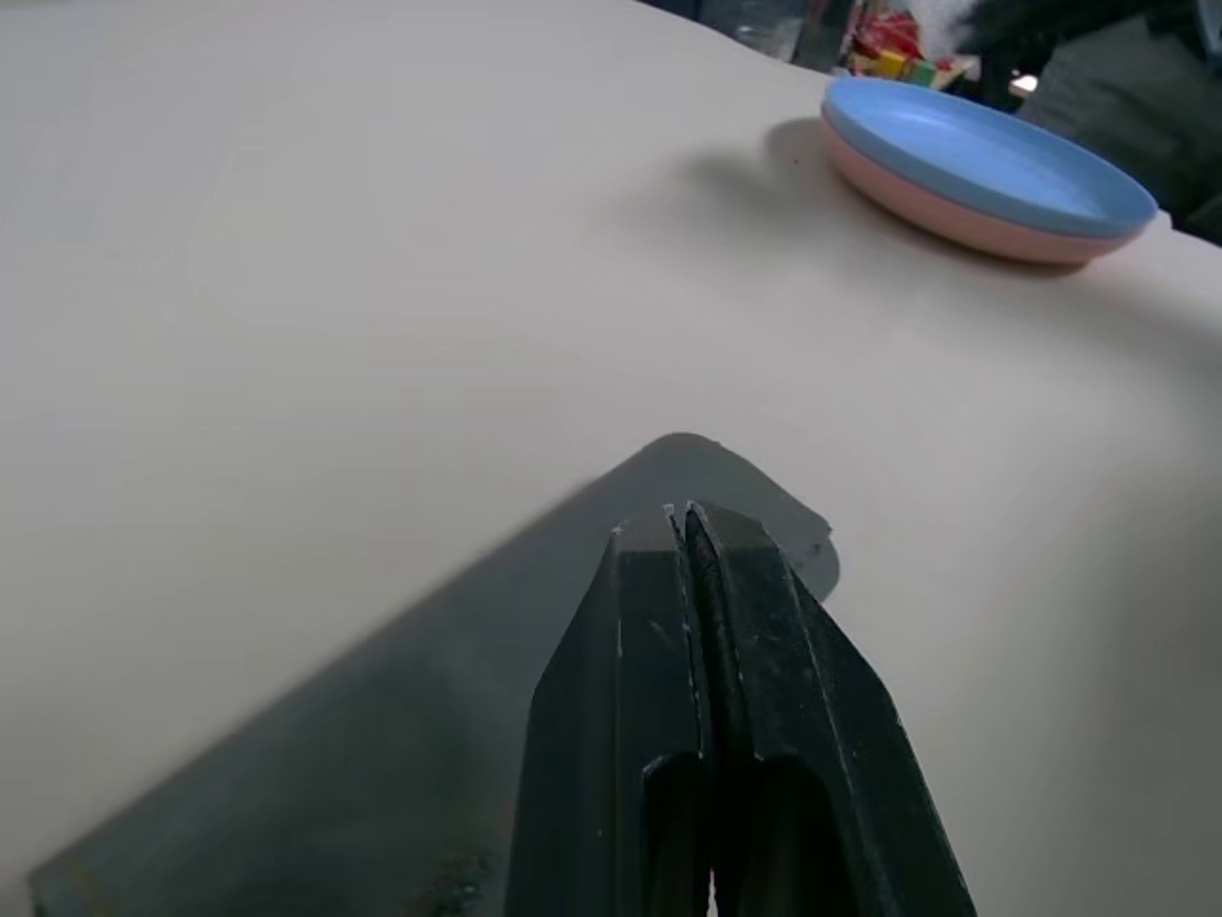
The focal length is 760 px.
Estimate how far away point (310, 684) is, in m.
0.142
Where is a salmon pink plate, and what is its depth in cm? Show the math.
Location: (955, 209)
Edges: (830, 161), (1103, 255)
Apparent size = √((1103 − 830)² + (255 − 161)²) = 289 px
Actual size ≈ 14.1 cm
Distance from the camera = focal length × actual size / apparent size = 760 × 14.1 / 289 = 37.1 cm
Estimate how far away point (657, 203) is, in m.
0.349
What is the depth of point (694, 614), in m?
0.073
